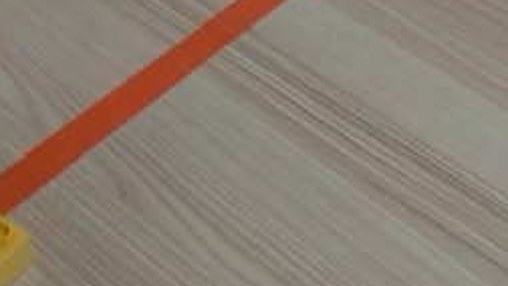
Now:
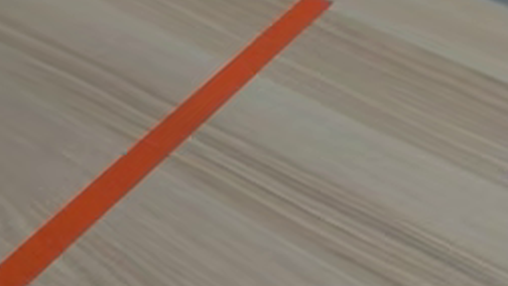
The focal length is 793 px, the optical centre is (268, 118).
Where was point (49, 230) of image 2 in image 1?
[77, 126]
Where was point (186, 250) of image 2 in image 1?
[217, 162]
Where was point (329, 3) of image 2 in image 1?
out of view
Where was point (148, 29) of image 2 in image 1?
out of view
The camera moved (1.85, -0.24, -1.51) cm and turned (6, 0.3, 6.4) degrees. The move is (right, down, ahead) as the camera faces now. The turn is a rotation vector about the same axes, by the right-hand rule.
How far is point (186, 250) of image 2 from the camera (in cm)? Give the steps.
Match in image 1: (217, 162)
Lens distortion: small
With the camera's turn undone = (217, 162) rotated by (-6, -0.3, -6.4) degrees = (222, 252)
Parallax in x = 222 - 186 = 36 px
Pixels from centre = 222 - 268 = -46 px
Depth = (focal length * move right - pixels from centre * move ahead) / parallax = (793 * 1.85 - (-46) * (-1.51)) / 36 = (1467.05 - 69.46) / 36 = 1397.59 / 36 = 38.8 cm
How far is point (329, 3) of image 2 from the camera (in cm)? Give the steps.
Match in image 1: out of view, so can't triangulate
Depth: about 52.5 cm
